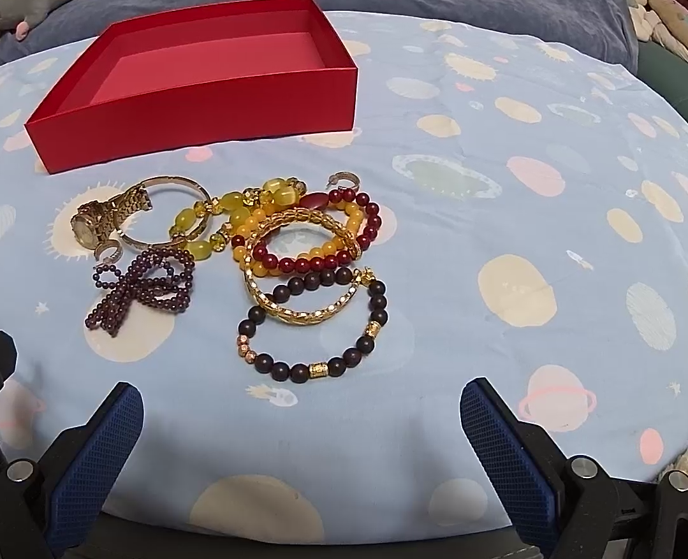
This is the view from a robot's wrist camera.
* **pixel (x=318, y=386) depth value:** 0.161 meters
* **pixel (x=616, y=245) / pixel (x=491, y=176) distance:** 0.104 meters
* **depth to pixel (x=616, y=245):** 0.227 meters
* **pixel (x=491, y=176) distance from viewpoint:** 0.255 meters
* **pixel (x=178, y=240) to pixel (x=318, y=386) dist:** 0.106 meters
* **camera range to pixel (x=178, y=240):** 0.195 meters
